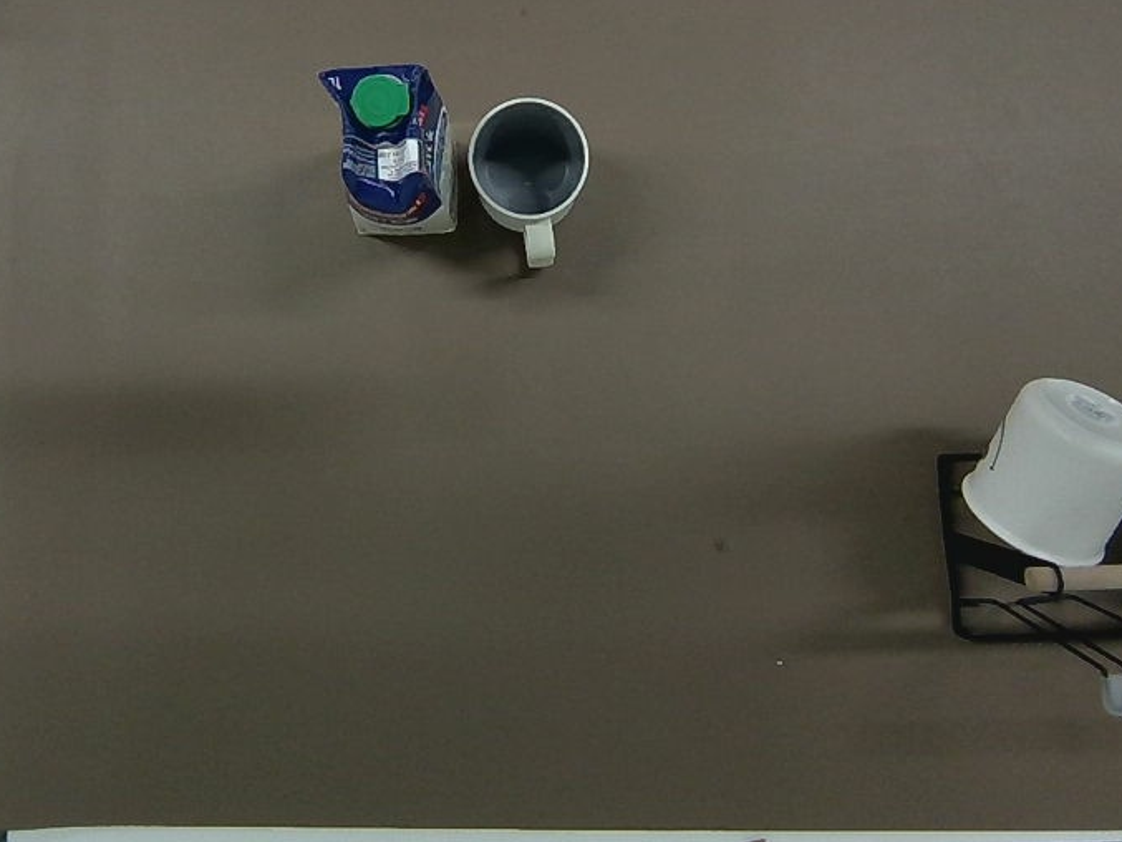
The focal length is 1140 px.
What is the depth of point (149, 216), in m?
0.86
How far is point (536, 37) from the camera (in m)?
0.88
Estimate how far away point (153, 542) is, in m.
0.84
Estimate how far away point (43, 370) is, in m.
0.84
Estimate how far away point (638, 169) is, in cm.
86.1
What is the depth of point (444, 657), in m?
0.83
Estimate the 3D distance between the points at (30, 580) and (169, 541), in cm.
10.1
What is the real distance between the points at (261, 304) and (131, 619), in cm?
24.7
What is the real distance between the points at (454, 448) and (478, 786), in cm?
24.0
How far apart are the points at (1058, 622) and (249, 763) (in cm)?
59.1
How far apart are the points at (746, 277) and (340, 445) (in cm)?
32.7
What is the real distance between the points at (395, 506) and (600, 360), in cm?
18.6
